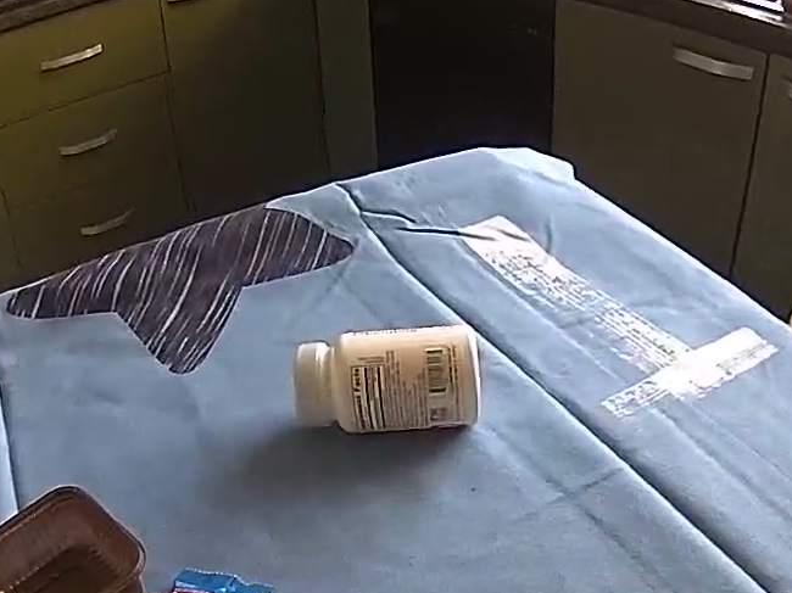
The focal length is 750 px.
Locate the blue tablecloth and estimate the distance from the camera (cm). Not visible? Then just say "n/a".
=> [539, 533], 31cm
